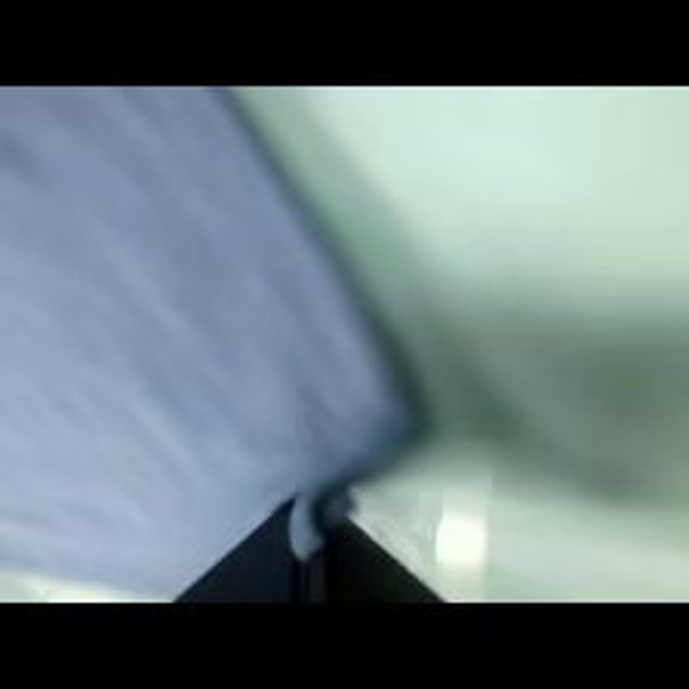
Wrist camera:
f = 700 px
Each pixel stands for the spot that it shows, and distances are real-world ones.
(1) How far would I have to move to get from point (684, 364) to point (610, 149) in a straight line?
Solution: 4.0 centimeters
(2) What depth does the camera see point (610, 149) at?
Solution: 10.1 centimeters
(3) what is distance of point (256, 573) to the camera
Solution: 14.2 centimeters
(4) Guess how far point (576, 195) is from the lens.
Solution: 10.6 centimeters
